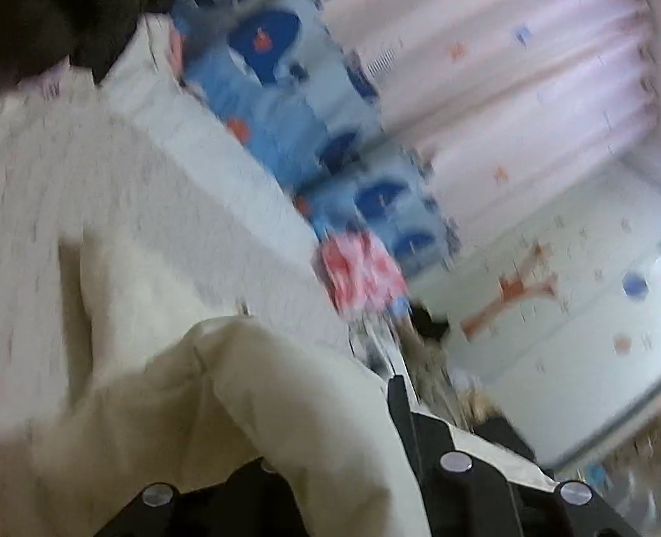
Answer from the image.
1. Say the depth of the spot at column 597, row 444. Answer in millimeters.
I'd say 1307 mm.
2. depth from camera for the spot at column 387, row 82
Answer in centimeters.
Maybe 123.7 cm.
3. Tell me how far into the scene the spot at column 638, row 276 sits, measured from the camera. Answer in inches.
58.5 in, roughly.
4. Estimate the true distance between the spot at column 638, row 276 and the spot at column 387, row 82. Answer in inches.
It's about 60.1 in.
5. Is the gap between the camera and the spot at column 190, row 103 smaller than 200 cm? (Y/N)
Y.
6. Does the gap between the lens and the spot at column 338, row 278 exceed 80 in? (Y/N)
N.
